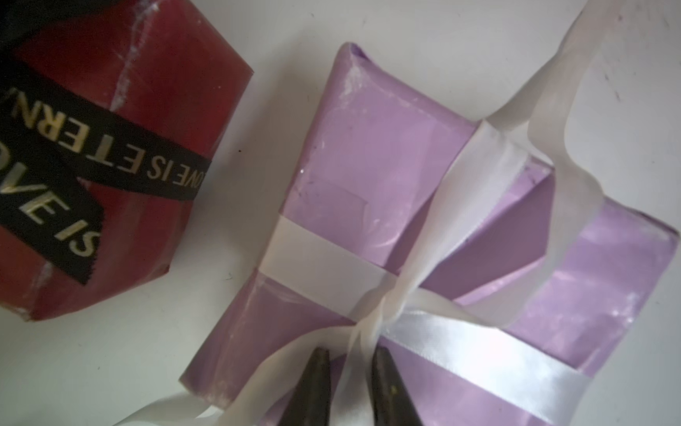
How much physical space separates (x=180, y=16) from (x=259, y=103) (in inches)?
2.65

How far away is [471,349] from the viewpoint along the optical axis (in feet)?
0.298

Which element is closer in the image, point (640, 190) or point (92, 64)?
point (92, 64)

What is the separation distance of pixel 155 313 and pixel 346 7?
0.728 feet

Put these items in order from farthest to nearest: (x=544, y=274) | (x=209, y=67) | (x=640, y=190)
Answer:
(x=640, y=190)
(x=209, y=67)
(x=544, y=274)

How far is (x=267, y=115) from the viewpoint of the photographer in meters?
0.166

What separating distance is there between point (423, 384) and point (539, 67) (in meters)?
0.186

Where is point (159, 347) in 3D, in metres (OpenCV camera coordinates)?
(-0.120, 0.084, 0.179)

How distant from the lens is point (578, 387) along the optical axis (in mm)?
93

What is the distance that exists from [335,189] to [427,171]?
32mm

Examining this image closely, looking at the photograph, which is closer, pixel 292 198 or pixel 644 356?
pixel 292 198

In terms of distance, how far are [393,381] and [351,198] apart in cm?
5.4

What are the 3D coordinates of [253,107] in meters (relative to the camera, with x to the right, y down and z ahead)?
(-0.054, -0.062, 0.166)

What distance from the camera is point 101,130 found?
0.096m

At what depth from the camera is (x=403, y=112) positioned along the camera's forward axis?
0.289 ft

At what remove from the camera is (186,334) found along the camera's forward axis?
0.583ft

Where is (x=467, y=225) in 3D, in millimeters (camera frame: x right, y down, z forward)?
(44, 4, 89)

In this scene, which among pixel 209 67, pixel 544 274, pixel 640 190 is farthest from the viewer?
pixel 640 190

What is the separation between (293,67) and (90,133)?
0.352 ft

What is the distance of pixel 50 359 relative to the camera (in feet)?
0.597

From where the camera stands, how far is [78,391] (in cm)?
18.3

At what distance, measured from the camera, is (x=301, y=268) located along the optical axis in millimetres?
92
